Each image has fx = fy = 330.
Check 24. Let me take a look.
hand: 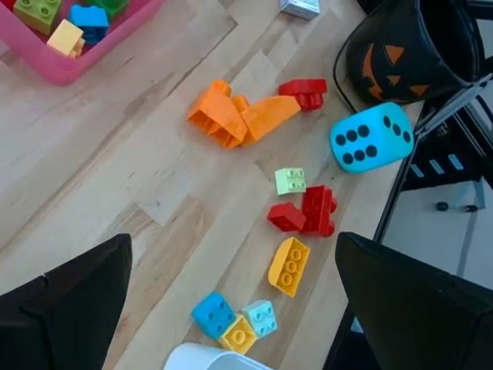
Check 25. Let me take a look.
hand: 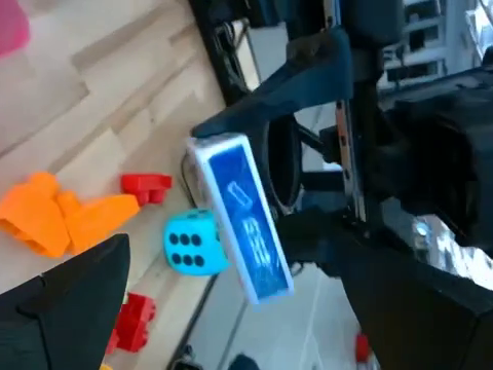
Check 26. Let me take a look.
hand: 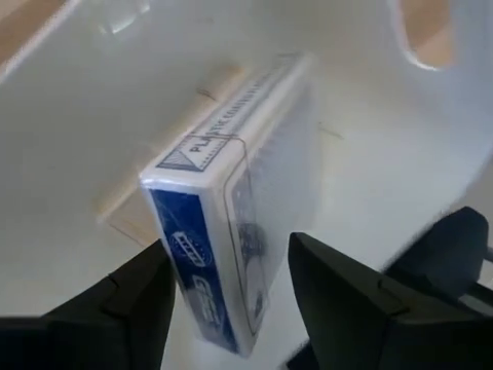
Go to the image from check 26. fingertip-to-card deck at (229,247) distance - 0.028 m
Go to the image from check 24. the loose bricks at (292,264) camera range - 0.395 m
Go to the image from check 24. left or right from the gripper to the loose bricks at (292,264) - right
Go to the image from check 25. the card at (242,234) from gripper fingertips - 0.016 m
